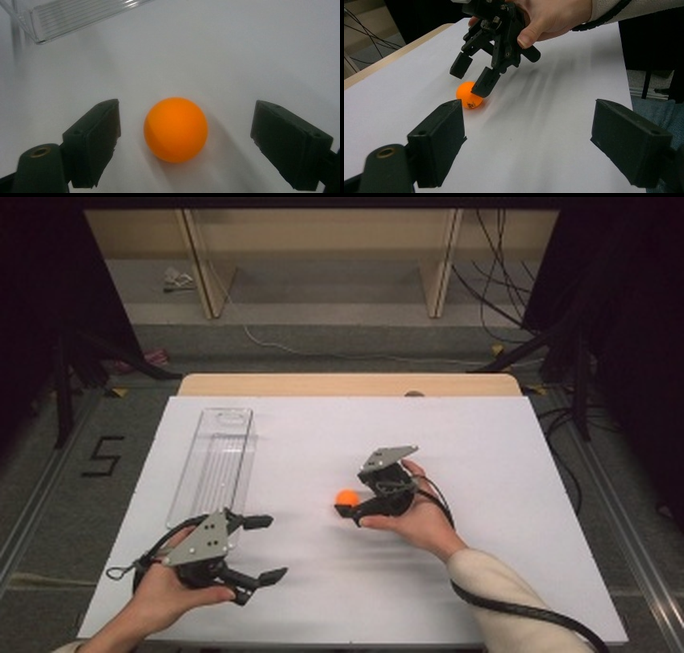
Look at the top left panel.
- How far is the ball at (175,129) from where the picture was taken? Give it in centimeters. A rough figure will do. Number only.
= 10
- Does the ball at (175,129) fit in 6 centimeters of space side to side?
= yes
